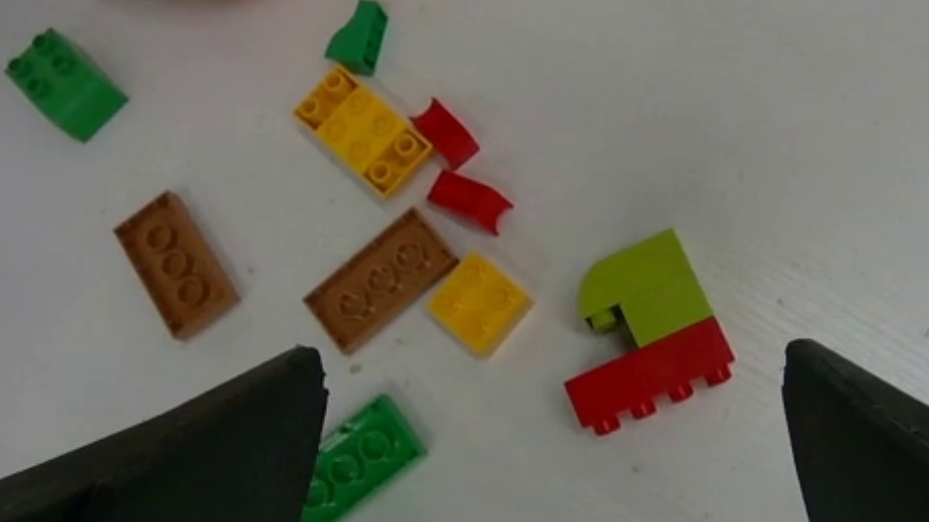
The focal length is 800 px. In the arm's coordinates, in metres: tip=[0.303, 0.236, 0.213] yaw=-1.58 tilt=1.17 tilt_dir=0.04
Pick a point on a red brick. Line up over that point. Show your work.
Red brick: at (651, 375)
Going straight down, the gripper lands at: (622, 436)
Offset right in the picture ≈ 0.014 m
Offset up in the picture ≈ 0.019 m
Picture right, in the arm's axes = (cos(yaw), sin(yaw)) = (cos(-1.58), sin(-1.58)) = (-0.009, -1.000)
Picture up, in the arm's axes = (-sin(yaw), cos(yaw)) = (1.000, -0.009)
Move = offset right × picture right + offset up × picture up = 0.014 × (-0.009, -1.000) + 0.019 × (1.000, -0.009) = (0.019, -0.014) m
Goal = tip + move = (0.303, 0.236) + (0.019, -0.014) = (0.322, 0.222) m
Distance to move = √(0.019² + (-0.014)²) = 0.024 m
Lined up to begin with (within 0.02 m)? 0.024 ≥ 0.02, so no
